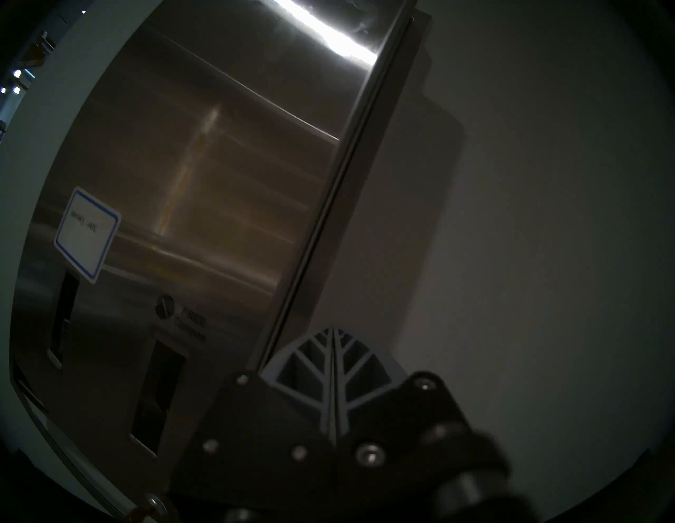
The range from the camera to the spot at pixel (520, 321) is 0.299 metres.
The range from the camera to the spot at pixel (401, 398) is 0.062 metres.
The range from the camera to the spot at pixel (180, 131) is 0.247 metres.
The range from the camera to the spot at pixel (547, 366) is 0.266 metres.
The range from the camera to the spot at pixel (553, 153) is 0.317 metres.
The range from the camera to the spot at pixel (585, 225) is 0.284 metres.
